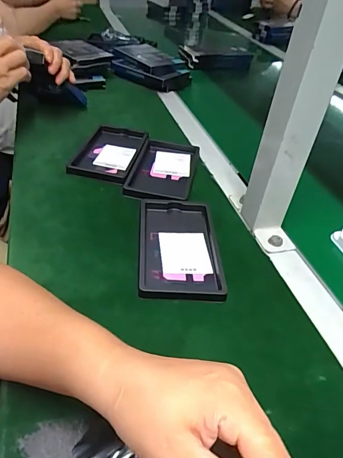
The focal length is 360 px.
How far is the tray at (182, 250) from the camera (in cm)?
42.6
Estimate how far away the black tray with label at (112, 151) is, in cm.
58.3
